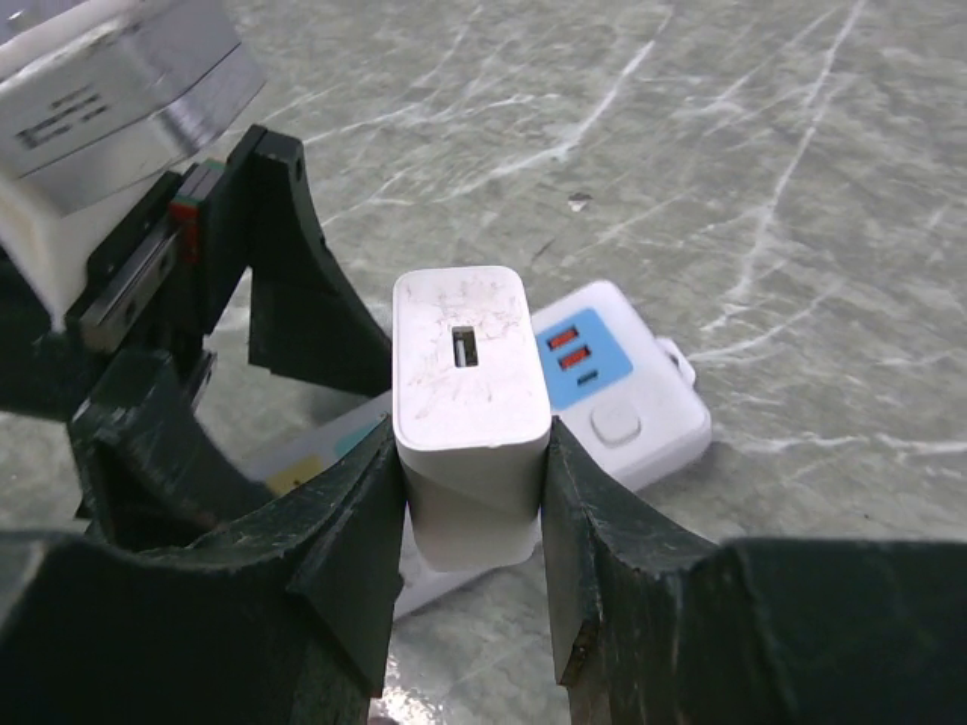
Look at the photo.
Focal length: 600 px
Which way along the image's horizontal axis does the white charger plug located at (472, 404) need to go to meet the white power strip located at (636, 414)? Reply with left or right.
right
Can you confirm whether the white charger plug is narrower than 2 cm? Write 1 for yes and 0 for no.
0
Relative to the white power strip, is the white charger plug closer to or farther from the camera?
closer
